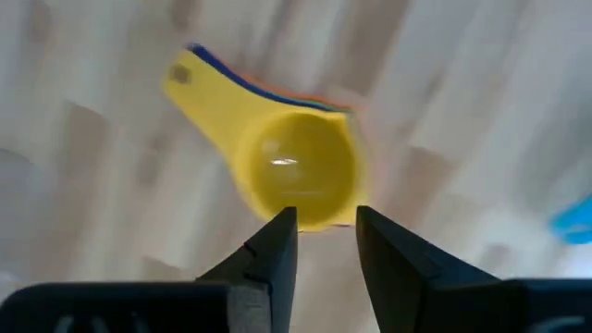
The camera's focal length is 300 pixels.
| the yellow cup at (280, 135) depth along approach from the jaw tips (meters) | 0.090 |
| in-hand camera vertical offset from the gripper's centerline to the yellow cup at (280, 135) (meters; positive means up) | 0.008 |
| the yellow cup at (280, 135) left/right of gripper | left |
